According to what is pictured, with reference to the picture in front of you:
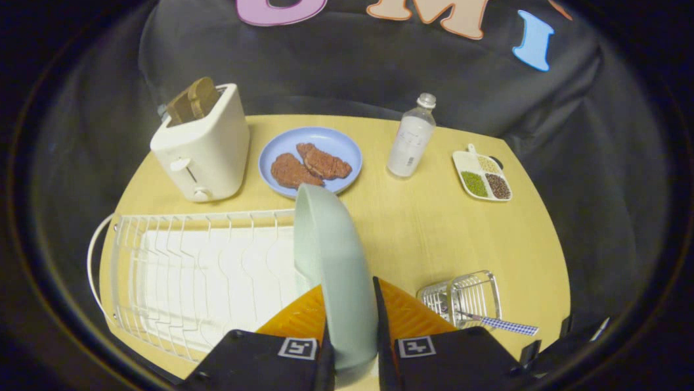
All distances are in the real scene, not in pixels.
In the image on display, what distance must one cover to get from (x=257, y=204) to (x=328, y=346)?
33.5 cm

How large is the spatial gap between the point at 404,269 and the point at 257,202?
285 millimetres

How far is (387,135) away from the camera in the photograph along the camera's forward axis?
1.708 feet

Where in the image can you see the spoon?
[500,323]

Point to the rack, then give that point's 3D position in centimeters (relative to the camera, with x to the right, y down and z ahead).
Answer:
[194, 269], at (-24.4, 13.1, 25.9)

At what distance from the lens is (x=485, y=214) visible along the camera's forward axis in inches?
15.76

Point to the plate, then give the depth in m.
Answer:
(332, 269), 0.087 m

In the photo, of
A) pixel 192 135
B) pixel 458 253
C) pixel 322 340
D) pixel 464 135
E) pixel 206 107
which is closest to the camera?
pixel 322 340

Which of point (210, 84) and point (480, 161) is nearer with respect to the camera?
point (210, 84)

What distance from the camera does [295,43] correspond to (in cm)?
46.0

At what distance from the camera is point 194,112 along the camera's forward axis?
0.255 metres

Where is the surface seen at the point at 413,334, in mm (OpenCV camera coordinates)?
(27, 66, 68)

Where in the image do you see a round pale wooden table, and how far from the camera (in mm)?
(431, 230), 367 mm

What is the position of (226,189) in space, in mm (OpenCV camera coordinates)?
(-206, -12, 328)

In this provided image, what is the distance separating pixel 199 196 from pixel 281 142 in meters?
0.218

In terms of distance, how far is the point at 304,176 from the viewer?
1.263 feet

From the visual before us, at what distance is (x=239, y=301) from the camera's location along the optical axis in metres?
0.246

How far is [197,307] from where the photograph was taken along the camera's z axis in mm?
223

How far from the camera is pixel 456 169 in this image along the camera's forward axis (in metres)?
0.473

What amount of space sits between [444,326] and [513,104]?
2.833 feet

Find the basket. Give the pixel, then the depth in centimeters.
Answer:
(463, 296), 29.0 centimeters

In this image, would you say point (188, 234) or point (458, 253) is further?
point (458, 253)
